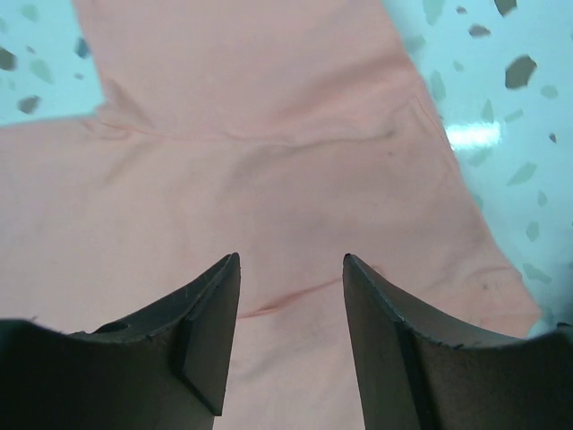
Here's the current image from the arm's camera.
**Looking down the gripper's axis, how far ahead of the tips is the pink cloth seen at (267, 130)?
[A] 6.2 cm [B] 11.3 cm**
B

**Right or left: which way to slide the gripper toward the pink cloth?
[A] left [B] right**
A

